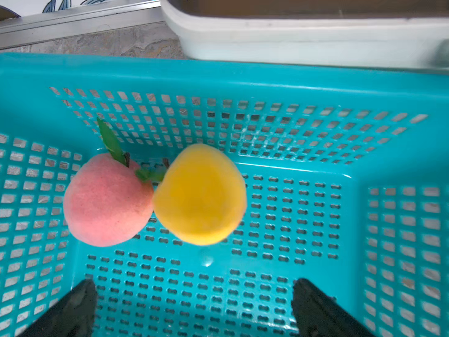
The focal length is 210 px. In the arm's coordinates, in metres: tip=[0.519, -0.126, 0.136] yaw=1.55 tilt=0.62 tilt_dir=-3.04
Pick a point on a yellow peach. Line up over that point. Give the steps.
Yellow peach: pixel (199, 195)
Spot straight below the gripper: (205, 245)
Offset right in the picture ~ -0.001 m
Offset up in the picture ~ 0.043 m
Picture right, in the arm's axes = (cos(yaw), sin(yaw)) = (cos(1.55), sin(1.55)) = (0.021, 1.000)
Picture up, in the arm's axes = (-sin(yaw), cos(yaw)) = (-1.000, 0.021)
Move = offset right * picture right + offset up * picture up = -0.001 * (0.021, 1.000) + 0.043 * (-1.000, 0.021) = (-0.043, 0.000) m
Target = tip + move = (0.519, -0.126) + (-0.043, 0.000) = (0.476, -0.126) m
Length of the move = sqrt((-0.043)**2 + 0.000**2) = 0.043 m
Lined up before the move (within 0.02 m)? 0.043 >= 0.02, so no
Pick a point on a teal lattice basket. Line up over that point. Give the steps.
Teal lattice basket: pixel (224, 77)
Spot straight below the gripper: (205, 245)
Offset right in the picture ~ 0.016 m
Offset up in the picture ~ 0.105 m
Picture right, in the arm's axes = (cos(yaw), sin(yaw)) = (cos(1.55), sin(1.55)) = (0.021, 1.000)
Picture up, in the arm's axes = (-sin(yaw), cos(yaw)) = (-1.000, 0.021)
Move = offset right * picture right + offset up * picture up = 0.016 * (0.021, 1.000) + 0.105 * (-1.000, 0.021) = (-0.105, 0.018) m
Target = tip + move = (0.519, -0.126) + (-0.105, 0.018) = (0.414, -0.108) m
Length of the move = sqrt((-0.105)**2 + 0.018**2) = 0.107 m
Lined up before the move (within 0.02 m)? 0.107 >= 0.02, so no
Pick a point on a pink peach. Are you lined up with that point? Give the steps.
Pink peach: pixel (106, 201)
Spot straight below the gripper: (205, 245)
Offset right in the picture ~ -0.072 m
Offset up in the picture ~ 0.040 m
Picture right, in the arm's axes = (cos(yaw), sin(yaw)) = (cos(1.55), sin(1.55)) = (0.021, 1.000)
Picture up, in the arm's axes = (-sin(yaw), cos(yaw)) = (-1.000, 0.021)
Move = offset right * picture right + offset up * picture up = -0.072 * (0.021, 1.000) + 0.040 * (-1.000, 0.021) = (-0.042, -0.071) m
Target = tip + move = (0.519, -0.126) + (-0.042, -0.071) = (0.477, -0.197) m
Length of the move = sqrt((-0.042)**2 + (-0.071)**2) = 0.082 m
Lined up (within 0.02 m)? 0.082 >= 0.02, so no
